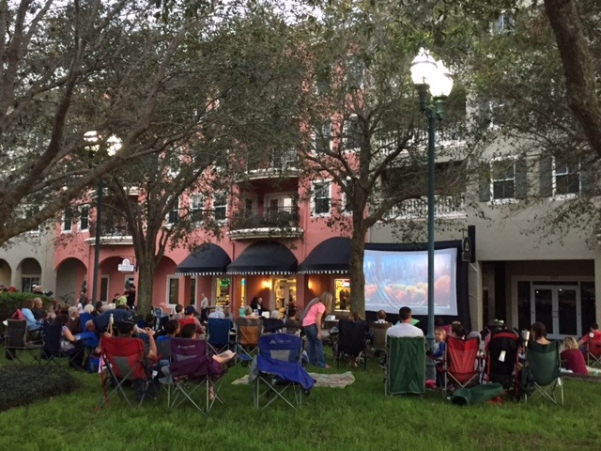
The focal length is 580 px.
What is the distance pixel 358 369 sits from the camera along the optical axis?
1153 centimetres

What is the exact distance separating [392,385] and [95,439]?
4.47 metres

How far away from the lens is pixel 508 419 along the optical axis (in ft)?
24.1

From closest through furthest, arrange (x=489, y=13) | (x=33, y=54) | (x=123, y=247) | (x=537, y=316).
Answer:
(x=489, y=13) → (x=33, y=54) → (x=537, y=316) → (x=123, y=247)

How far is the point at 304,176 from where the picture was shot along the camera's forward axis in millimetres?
18000

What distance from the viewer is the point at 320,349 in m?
11.9

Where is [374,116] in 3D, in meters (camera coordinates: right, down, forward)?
(2.09, -3.07, 16.30)

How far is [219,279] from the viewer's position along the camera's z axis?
28.8 metres

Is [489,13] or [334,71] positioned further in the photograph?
[334,71]

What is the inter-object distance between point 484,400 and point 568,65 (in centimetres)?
479

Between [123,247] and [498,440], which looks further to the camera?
[123,247]

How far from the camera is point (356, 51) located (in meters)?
14.3

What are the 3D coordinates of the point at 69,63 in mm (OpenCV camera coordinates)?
(-4436, -3117, 11070)

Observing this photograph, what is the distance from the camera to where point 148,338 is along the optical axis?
8852 millimetres

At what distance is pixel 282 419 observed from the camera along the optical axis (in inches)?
282

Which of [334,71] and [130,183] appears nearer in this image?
[334,71]

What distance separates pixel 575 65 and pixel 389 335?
15.7 ft

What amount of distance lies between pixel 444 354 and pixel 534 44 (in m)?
8.64

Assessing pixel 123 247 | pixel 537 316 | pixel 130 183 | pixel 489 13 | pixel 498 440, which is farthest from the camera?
pixel 123 247

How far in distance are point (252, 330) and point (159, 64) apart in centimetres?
590

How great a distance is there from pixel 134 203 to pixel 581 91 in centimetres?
1602

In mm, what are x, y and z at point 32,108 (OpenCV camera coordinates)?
(-5905, -2575, 12672)

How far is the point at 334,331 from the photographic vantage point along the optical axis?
44.2ft
